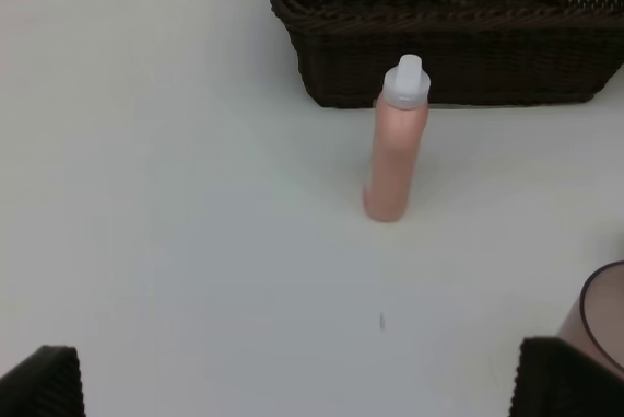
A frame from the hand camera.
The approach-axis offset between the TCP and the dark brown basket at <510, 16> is 366 mm.
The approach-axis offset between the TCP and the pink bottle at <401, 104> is 281 mm.
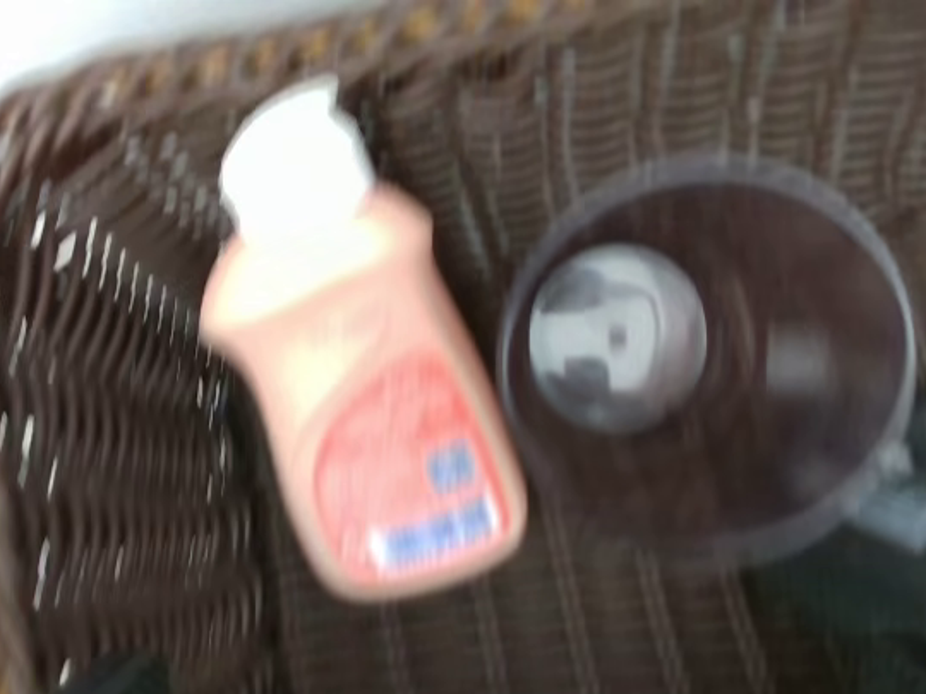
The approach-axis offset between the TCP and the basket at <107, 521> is 87 mm.
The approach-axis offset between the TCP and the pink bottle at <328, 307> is 94 mm.
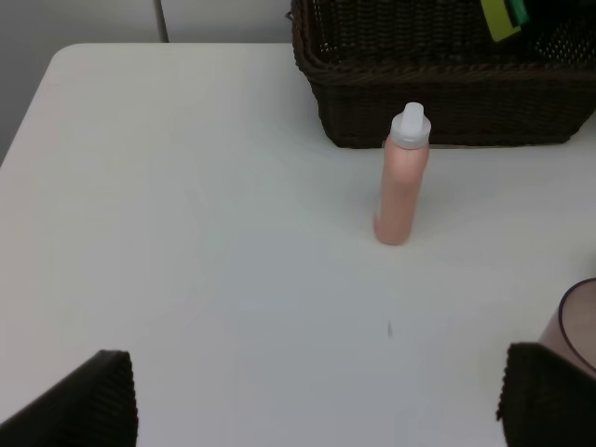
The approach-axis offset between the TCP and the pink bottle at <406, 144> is 281 mm.
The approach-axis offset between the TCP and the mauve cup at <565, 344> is 142 mm.
